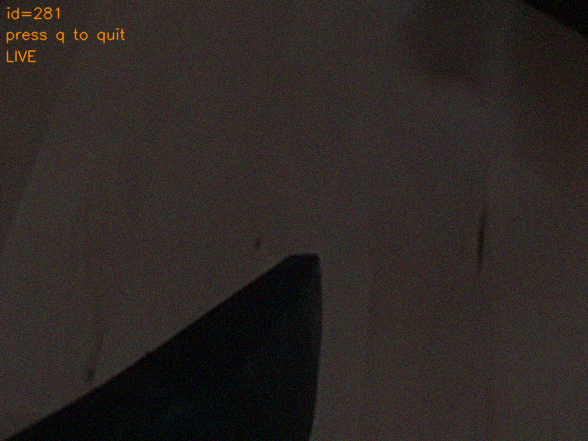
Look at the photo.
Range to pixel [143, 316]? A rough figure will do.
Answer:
0.31 m
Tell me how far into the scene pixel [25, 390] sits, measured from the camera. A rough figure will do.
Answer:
0.30 m
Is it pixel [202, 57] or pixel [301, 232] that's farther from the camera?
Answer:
Pixel [202, 57]
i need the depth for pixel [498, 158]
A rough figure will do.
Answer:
0.34 m
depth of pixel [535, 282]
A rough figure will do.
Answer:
0.31 m
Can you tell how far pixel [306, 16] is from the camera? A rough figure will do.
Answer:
0.39 m
